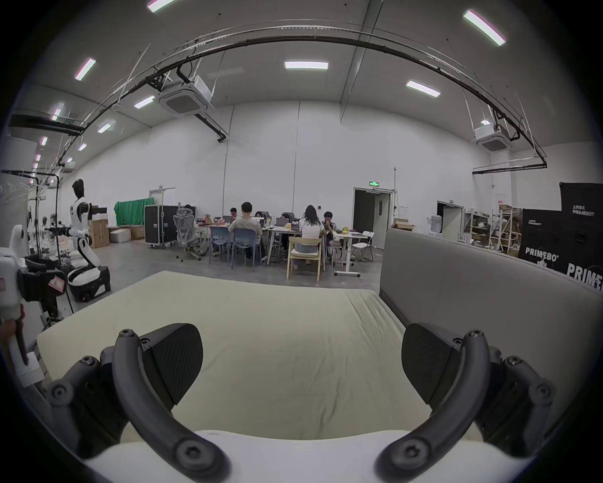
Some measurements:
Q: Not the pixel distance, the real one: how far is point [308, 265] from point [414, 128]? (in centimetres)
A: Roughly 695.1 cm
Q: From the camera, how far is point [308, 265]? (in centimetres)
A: Roughly 397.8 cm
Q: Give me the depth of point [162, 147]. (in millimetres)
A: Roughly 5713 mm
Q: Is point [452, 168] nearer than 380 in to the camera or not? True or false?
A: True
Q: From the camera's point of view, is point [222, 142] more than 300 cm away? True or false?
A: True
